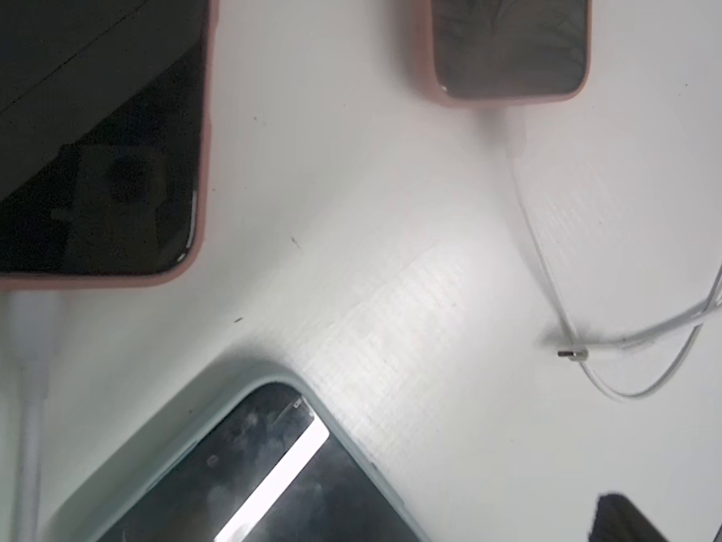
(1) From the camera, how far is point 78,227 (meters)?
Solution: 0.133 meters, roughly.
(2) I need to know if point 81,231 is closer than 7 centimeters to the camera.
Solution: no
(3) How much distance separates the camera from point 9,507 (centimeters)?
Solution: About 14.5 centimeters from the camera.
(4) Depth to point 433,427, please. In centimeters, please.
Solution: Approximately 19.2 centimeters.
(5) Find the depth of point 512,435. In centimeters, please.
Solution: About 20.6 centimeters.
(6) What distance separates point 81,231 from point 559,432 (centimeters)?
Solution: approx 17.8 centimeters
